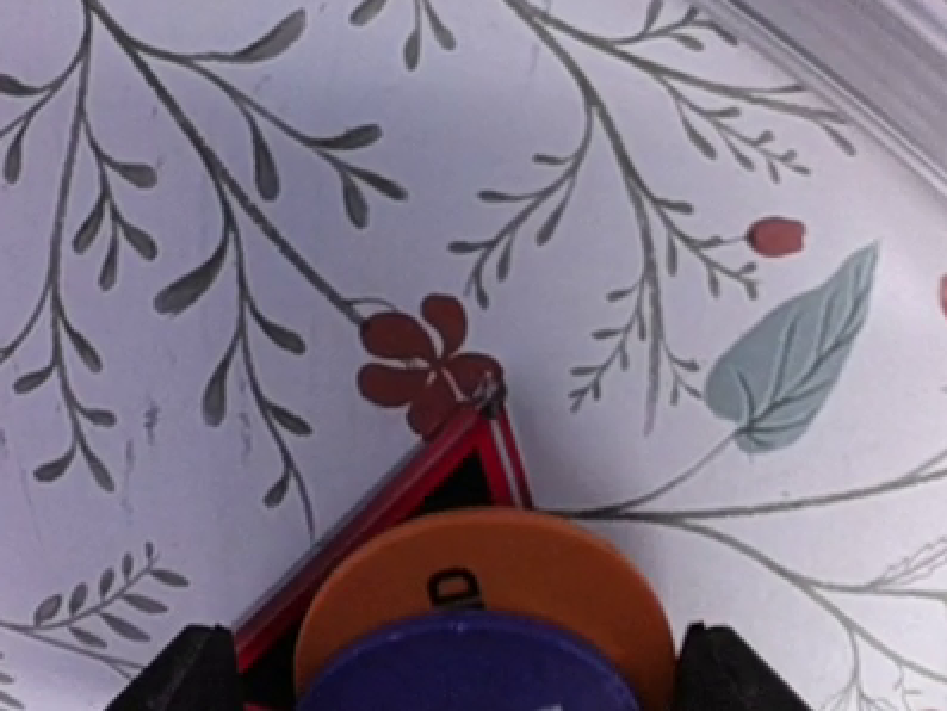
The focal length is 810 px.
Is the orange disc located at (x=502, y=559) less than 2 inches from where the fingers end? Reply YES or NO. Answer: YES
